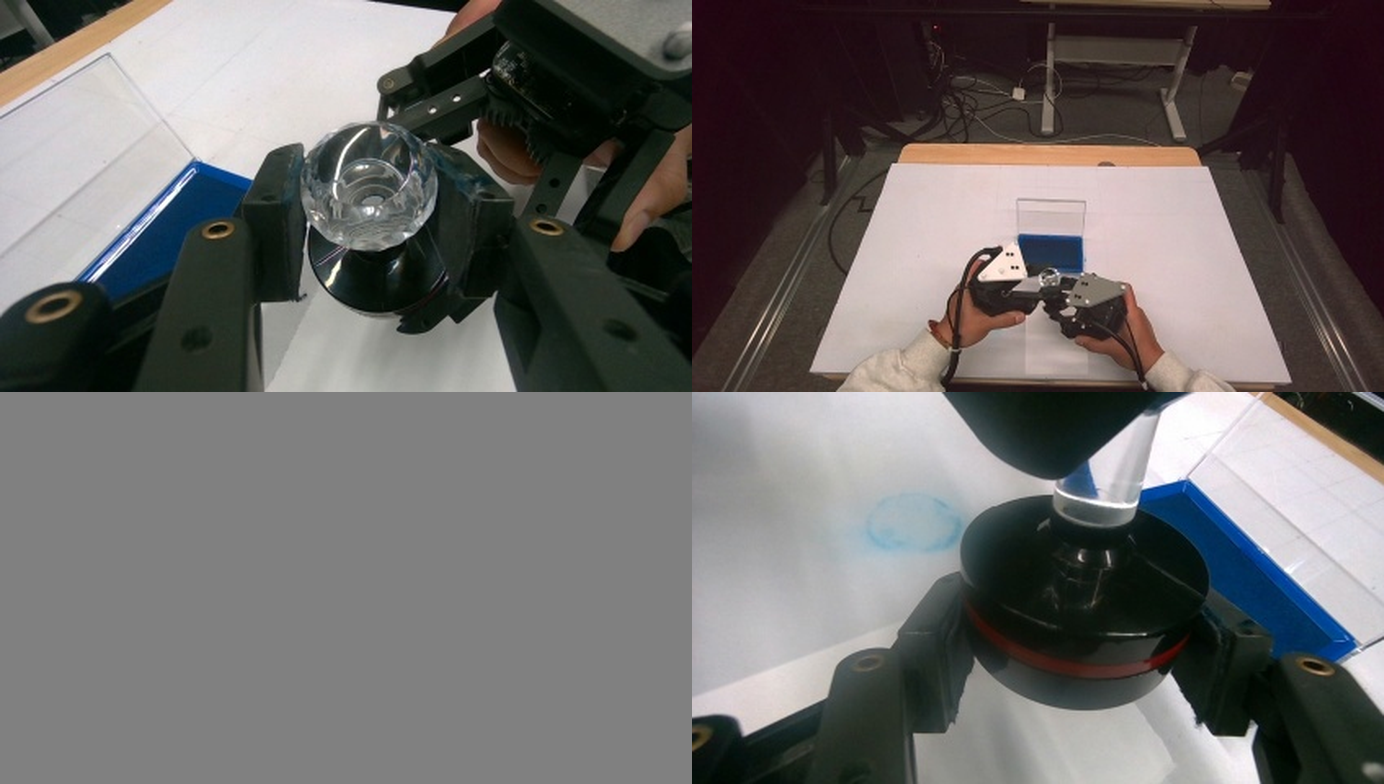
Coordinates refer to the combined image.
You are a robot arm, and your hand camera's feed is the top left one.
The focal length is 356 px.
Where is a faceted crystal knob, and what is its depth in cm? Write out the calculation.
Pixel: (371, 191)
Edge pixels: (302, 187), (438, 187)
Size in the image = 438 − 302 = 136 px
Real size ≈ 3.6 cm
Distance = focal length × real size / size in the image = 356 × 3.6 / 136 = 9.4 cm
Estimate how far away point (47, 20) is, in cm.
154.9
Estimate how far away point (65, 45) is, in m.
0.423
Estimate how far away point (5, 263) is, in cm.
22.4
